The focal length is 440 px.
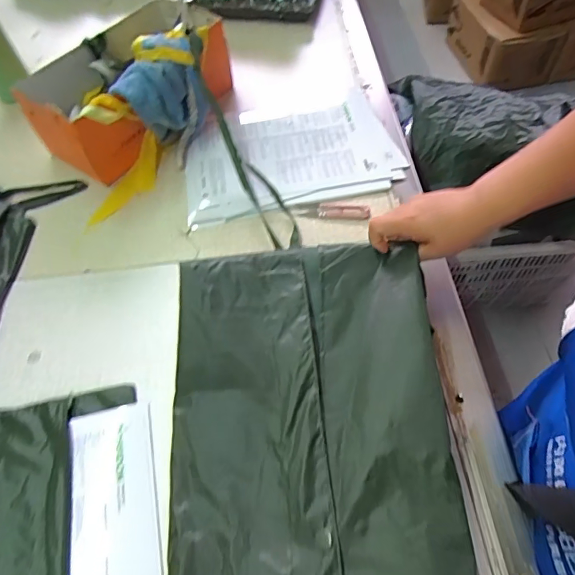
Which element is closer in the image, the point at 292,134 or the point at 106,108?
the point at 106,108

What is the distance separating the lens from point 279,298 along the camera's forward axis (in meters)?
0.458

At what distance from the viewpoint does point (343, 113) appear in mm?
730

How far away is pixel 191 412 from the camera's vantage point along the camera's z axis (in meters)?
0.414

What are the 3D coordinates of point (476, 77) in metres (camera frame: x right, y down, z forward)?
(1.062, -1.181, 2.478)

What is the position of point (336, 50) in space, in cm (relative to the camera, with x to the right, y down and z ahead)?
(9.6, -46.8, 86.9)

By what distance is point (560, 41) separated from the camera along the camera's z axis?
2.214m

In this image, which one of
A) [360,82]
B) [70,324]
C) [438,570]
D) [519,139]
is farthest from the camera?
[519,139]

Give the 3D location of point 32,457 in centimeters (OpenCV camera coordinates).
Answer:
(-26.1, 17.4, 45.1)

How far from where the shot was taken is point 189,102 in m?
0.655

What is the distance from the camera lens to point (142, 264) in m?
0.587

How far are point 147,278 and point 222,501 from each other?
31.3 cm

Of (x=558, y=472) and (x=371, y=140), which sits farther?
(x=371, y=140)

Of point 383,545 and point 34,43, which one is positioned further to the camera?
point 34,43

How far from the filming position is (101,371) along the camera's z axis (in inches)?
19.84

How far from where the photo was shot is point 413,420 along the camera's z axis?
1.221ft

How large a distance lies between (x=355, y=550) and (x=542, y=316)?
133.9cm

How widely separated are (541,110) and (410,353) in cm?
101.8

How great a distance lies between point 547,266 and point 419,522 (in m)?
1.131

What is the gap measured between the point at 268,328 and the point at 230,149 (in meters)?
0.304

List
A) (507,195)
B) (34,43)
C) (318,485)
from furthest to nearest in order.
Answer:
(34,43) > (507,195) > (318,485)

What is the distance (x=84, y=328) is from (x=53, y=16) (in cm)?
94.5

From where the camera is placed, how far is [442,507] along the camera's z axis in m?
0.337
